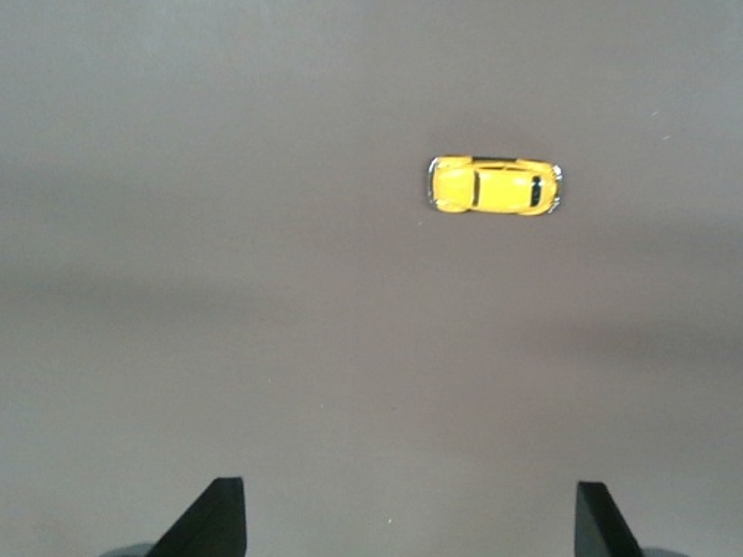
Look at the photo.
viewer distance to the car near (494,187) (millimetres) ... 464
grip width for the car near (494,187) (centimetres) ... 4.5
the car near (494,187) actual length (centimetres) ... 11.2
